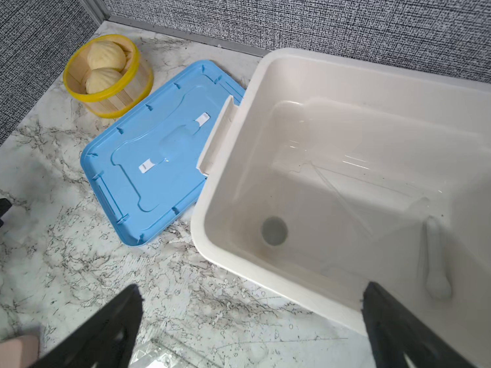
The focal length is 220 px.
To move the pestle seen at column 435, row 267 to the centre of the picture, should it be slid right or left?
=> Left
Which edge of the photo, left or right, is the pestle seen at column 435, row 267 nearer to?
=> Right
